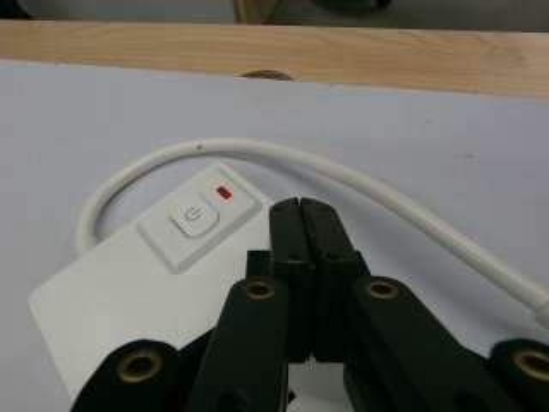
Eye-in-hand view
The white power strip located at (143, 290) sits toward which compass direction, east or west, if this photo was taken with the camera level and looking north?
West
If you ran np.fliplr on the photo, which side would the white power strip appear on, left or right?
Right
